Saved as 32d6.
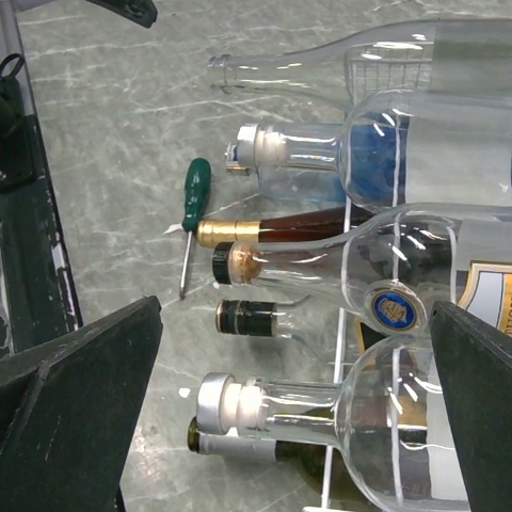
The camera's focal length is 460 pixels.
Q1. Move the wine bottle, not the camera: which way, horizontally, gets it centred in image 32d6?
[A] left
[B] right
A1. [A] left

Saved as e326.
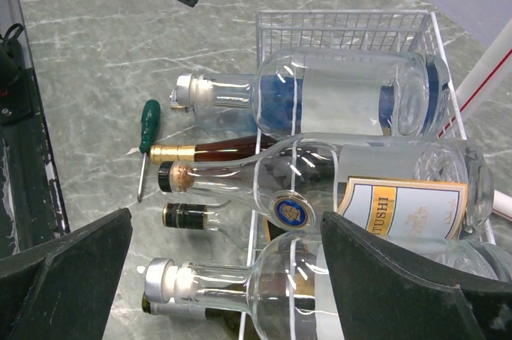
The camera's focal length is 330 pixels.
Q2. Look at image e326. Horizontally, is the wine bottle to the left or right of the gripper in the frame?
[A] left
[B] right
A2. [B] right

